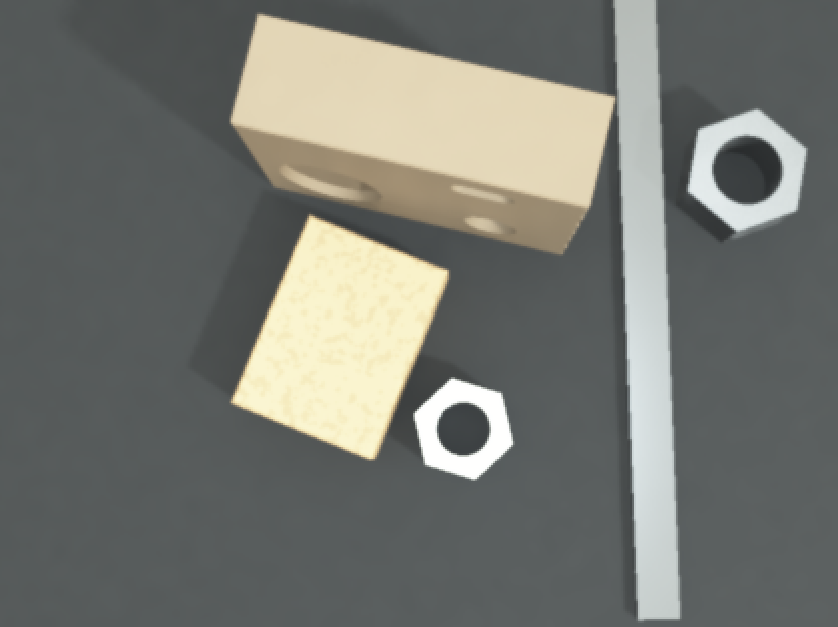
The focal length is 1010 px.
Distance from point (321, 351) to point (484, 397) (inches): 2
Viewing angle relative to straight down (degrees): 8
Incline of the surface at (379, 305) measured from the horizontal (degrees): 0
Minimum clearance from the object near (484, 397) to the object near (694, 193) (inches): 3
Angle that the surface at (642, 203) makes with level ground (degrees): 0
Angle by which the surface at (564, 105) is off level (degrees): 0
